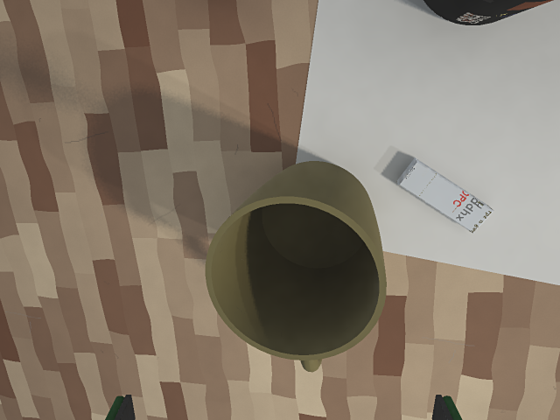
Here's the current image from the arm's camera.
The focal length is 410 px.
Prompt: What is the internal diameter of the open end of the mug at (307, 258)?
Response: ~3.3 in

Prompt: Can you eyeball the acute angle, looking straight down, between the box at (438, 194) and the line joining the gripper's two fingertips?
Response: ~31°

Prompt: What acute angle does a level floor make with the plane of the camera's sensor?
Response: ~22°

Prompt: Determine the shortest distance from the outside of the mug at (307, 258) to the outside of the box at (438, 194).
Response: ~0.8 in

